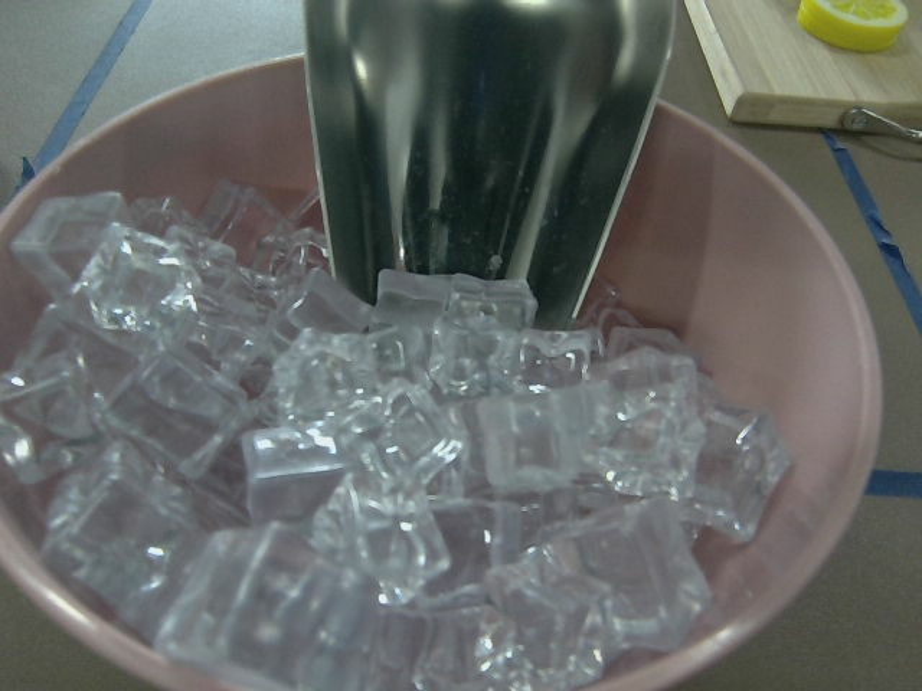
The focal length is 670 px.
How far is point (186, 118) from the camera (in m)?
0.19
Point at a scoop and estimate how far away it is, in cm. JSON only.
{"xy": [523, 173], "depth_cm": 19.5}
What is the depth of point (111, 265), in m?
0.16
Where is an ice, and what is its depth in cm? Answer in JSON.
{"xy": [65, 231], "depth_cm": 16.2}
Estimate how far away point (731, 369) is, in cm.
19.7
